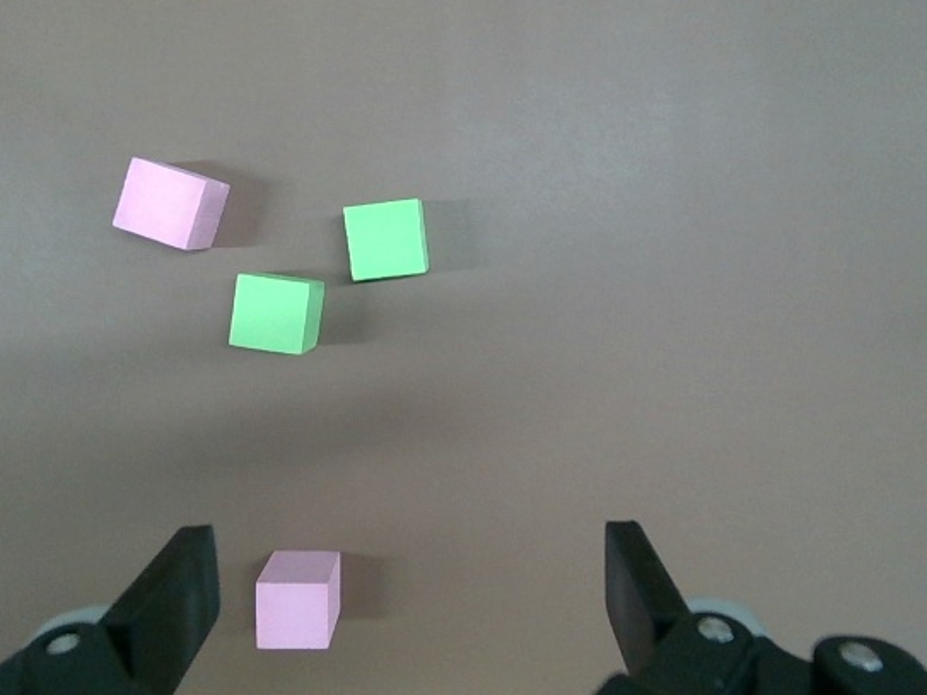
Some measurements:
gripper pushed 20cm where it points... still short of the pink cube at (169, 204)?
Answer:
yes
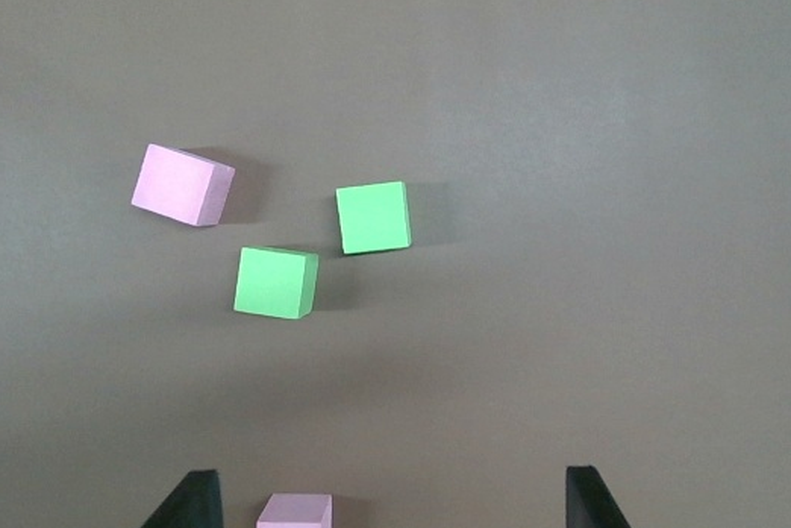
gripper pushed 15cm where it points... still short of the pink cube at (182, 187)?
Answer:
yes
